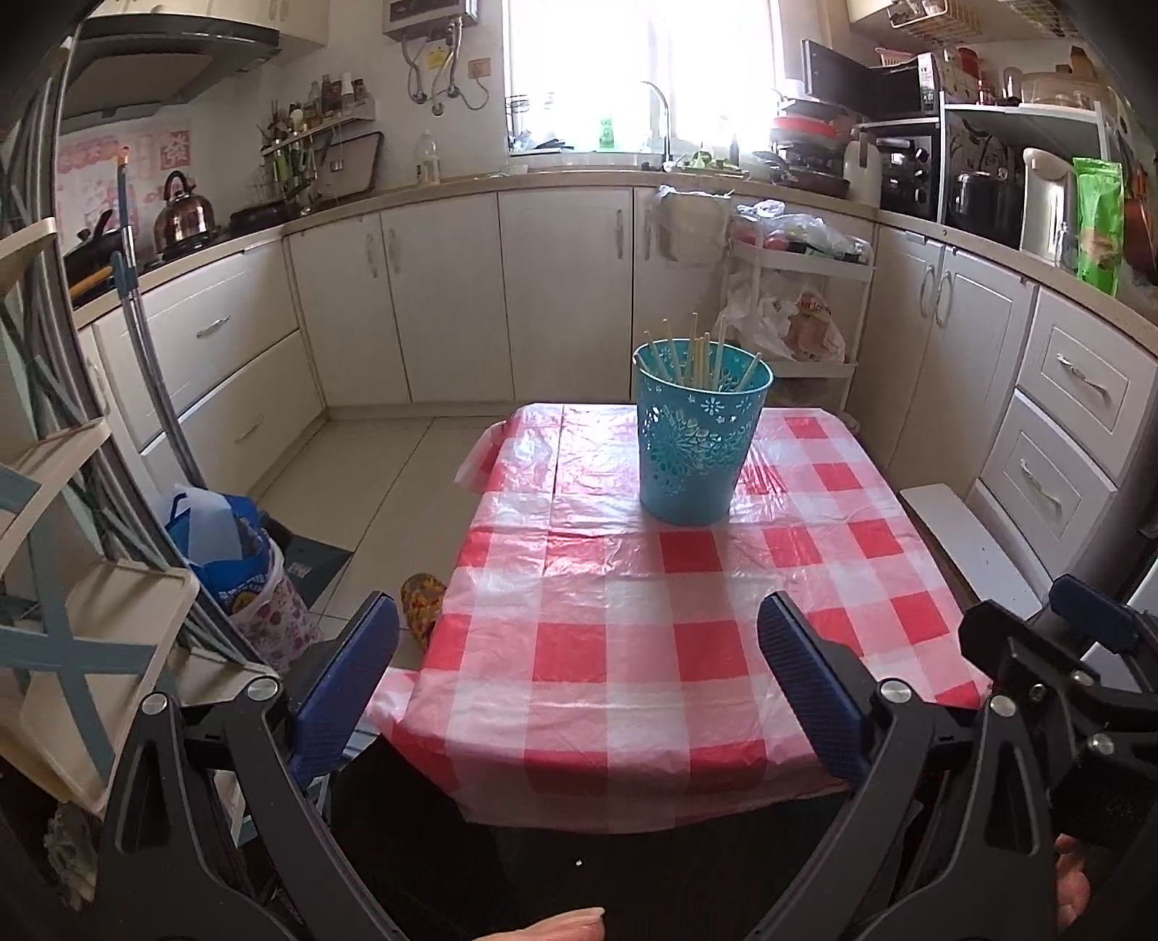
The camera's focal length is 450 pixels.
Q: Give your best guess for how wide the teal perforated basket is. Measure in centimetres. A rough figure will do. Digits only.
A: 11
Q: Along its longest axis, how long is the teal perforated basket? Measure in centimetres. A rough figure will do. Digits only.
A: 20
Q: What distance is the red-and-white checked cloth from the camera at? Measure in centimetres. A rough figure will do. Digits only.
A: 34
